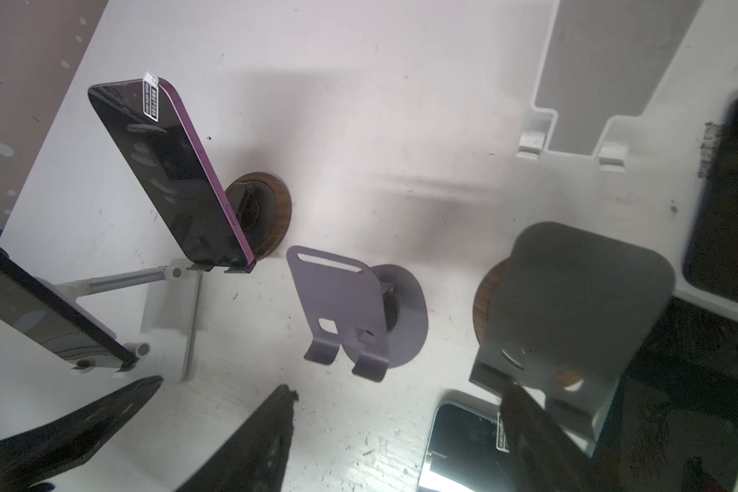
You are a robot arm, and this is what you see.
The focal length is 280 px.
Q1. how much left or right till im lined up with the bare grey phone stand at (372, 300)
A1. 1.6 centimetres left

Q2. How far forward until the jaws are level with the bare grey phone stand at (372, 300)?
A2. Roughly 6.4 centimetres

